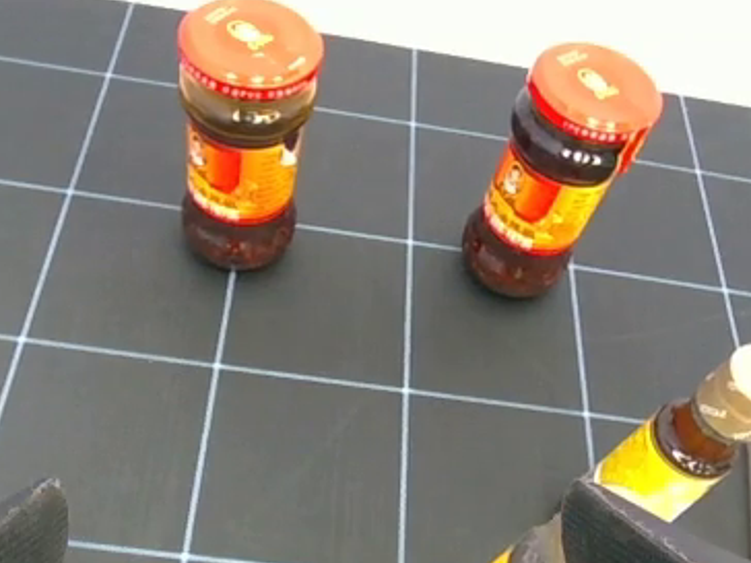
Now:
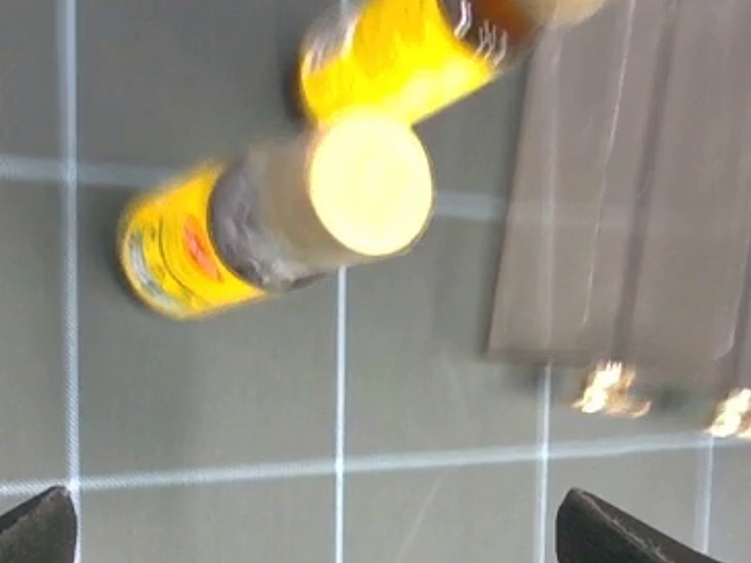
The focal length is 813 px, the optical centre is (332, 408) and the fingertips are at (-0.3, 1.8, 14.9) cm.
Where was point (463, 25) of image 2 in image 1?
[675, 457]
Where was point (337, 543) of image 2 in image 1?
out of view
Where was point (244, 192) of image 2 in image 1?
[532, 548]
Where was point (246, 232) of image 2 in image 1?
out of view
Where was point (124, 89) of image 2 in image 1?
[438, 526]
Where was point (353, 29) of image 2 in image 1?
[599, 471]
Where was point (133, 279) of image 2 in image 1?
out of view
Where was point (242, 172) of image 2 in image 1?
[529, 539]
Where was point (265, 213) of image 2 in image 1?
[548, 556]
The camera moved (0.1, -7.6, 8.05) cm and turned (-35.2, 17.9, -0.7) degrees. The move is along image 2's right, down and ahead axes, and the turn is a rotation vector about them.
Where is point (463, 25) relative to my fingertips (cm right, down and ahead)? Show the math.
In image 1: (675, 457)
Lens distortion: small
Corrected for the turn = (675, 457) rotated by (35.2, -17.9, 0.7) degrees = (429, -76)
Disparity in y = -76 - 25 = -101 px
Pixels from centre = -76 - 408 = -484 px
Depth = (focal length · move down - pixels from centre · move ahead) / disparity = (813 · (-7.6) - (-484) · 8.05) / (-101) = (-6178.8 - (-3896.2)) / (-101) = -2282.6 / (-101) = 22.6 cm
Right of the camera = (x - centre x) · depth / focal length = (463 - 332) · 22.6 / 813 = 3.6 cm
Down from the camera = (y - centre y) · depth / focal length = (25 - 408) · 22.6 / 813 = -10.6 cm
From the fingertips = (right, down, depth) - fingertips = (3.6, -10.6, 22.6) - (-0.3, 1.8, 14.9) = (3.9, -12.4, 7.7) cm
Between the fingers? no
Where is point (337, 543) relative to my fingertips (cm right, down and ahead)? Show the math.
In image 1: out of view, so can't triangulate
Estimated depth ≈ 33.4 cm
Right of the camera = (x - centre x) · depth / focal length = (337 - 332) · 33.4 / 813 = 0.2 cm
Down from the camera = (y - centre y) · depth / focal length = (543 - 408) · 33.4 / 813 = 5.5 cm
From the fingertips = (right, down, depth) - fingertips = (0.2, 5.5, 33.4) - (-0.3, 1.8, 14.9) = (0.5, 3.7, 18.5) cm
Between the fingers? no
